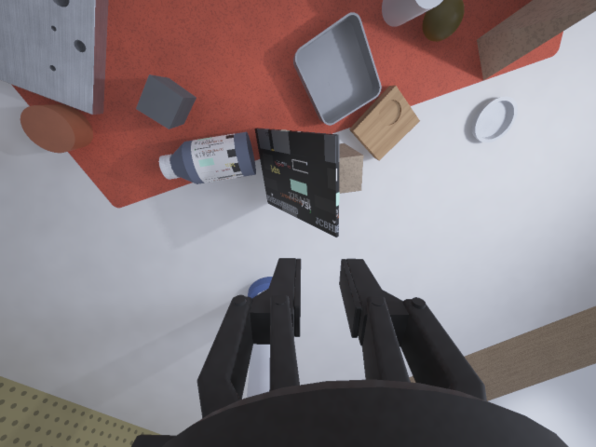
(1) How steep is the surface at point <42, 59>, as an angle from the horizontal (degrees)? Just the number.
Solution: 0
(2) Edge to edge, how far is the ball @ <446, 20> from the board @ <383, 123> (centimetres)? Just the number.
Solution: 6
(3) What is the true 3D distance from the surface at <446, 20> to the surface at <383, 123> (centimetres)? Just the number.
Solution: 11
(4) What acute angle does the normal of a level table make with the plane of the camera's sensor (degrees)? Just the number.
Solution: 60
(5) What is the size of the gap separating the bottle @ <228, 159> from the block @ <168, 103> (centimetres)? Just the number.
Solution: 2
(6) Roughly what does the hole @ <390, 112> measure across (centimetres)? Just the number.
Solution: 3
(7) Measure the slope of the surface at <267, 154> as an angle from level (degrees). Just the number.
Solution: 57
